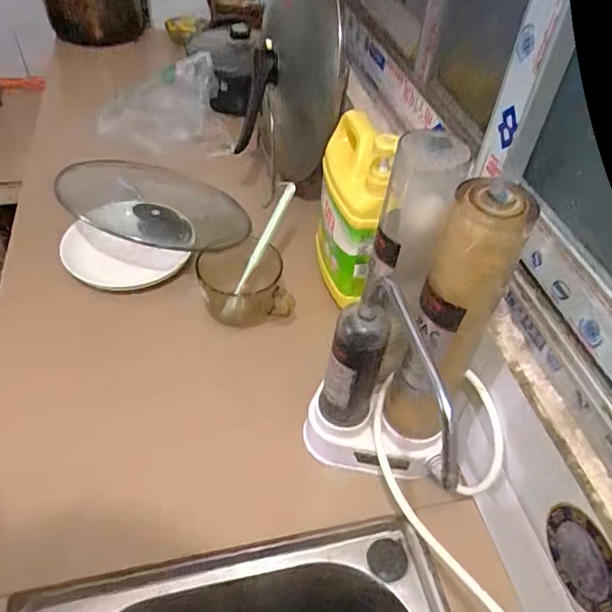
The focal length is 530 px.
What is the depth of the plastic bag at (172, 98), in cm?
96.2
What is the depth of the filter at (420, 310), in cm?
46.7
